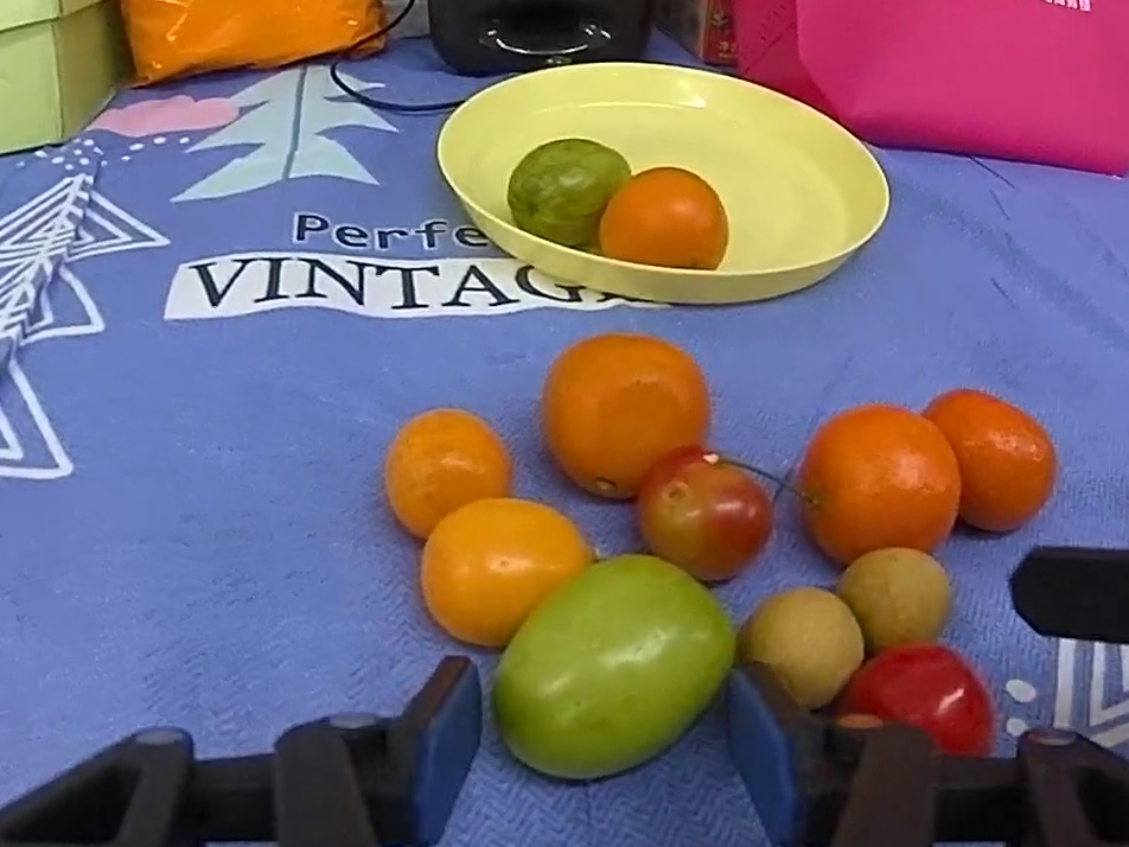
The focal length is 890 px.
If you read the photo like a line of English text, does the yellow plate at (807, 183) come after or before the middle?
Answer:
After.
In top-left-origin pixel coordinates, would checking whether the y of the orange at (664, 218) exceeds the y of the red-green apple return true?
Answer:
No.
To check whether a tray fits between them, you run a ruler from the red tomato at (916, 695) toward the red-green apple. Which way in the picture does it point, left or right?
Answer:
Left.
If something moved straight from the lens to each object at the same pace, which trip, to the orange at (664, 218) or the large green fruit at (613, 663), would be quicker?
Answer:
The large green fruit.
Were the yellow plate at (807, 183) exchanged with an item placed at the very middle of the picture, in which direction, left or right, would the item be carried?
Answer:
Right.
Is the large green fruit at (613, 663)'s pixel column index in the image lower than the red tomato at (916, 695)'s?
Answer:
Yes.
